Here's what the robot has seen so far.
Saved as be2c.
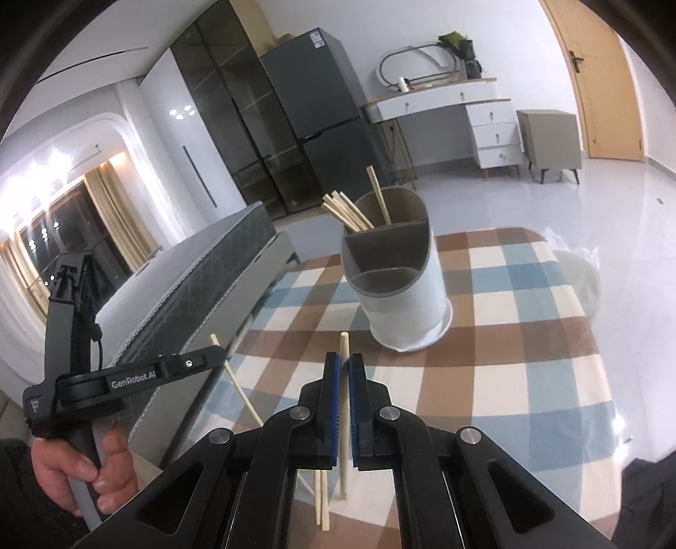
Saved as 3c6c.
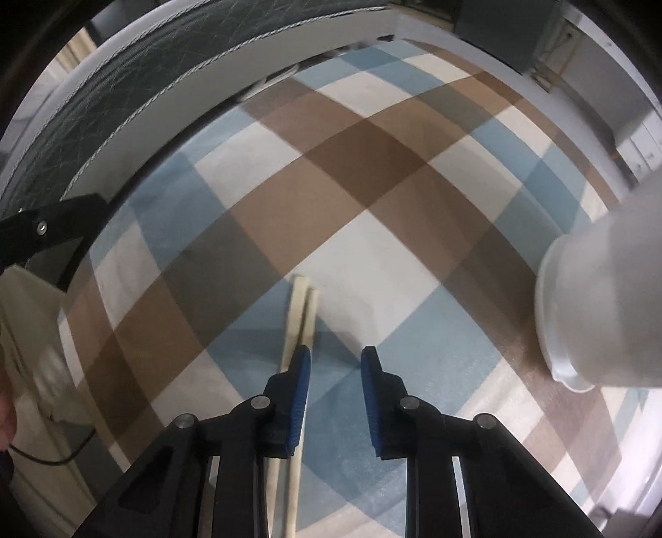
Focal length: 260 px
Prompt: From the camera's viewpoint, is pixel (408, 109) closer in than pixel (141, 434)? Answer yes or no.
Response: no

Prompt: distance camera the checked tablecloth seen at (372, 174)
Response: 0.152 meters

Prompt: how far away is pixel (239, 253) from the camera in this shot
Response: 0.141 meters

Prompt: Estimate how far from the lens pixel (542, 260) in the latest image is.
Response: 0.138 meters

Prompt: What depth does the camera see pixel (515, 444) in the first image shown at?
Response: 0.180 meters

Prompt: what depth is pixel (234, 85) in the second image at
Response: 0.462 meters

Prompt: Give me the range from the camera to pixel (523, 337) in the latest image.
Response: 0.127 meters

